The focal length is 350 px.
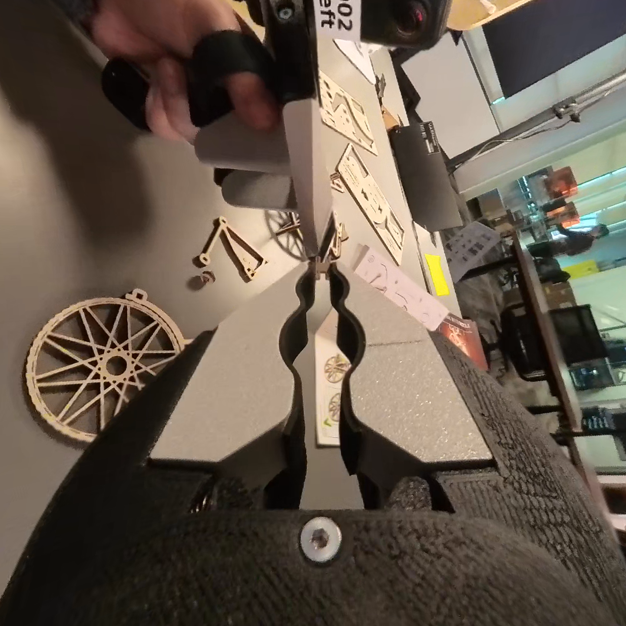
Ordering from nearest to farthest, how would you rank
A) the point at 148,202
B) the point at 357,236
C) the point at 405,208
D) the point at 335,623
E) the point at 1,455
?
the point at 335,623 < the point at 1,455 < the point at 148,202 < the point at 357,236 < the point at 405,208

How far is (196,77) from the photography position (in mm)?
156

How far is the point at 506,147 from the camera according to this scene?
187.31 inches

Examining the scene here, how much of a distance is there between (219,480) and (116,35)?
0.738 ft

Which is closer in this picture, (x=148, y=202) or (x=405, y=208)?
(x=148, y=202)

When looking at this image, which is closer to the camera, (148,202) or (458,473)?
(458,473)

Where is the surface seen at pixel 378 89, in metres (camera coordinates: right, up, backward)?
(0.130, 0.440, -0.660)

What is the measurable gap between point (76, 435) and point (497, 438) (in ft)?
0.516

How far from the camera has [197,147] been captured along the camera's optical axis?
0.518ft

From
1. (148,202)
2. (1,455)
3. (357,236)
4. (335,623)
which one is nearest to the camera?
(335,623)

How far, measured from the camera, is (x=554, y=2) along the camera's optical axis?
1489 millimetres

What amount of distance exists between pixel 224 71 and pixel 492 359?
388.0 cm

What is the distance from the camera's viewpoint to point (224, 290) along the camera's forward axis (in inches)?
9.29

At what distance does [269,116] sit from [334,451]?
0.782 ft

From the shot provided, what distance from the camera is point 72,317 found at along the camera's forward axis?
0.162m

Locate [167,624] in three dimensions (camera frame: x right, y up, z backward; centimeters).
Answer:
(-1.8, -3.8, -4.5)

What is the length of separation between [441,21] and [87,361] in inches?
9.99

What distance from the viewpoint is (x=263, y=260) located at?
0.269m

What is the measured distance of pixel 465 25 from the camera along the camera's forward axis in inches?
19.33

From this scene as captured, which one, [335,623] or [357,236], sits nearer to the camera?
[335,623]

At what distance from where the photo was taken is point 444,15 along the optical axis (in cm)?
18.3

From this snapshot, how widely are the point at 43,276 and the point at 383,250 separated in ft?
1.277

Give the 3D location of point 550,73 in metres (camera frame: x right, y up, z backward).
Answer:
(1.321, 1.337, -1.834)
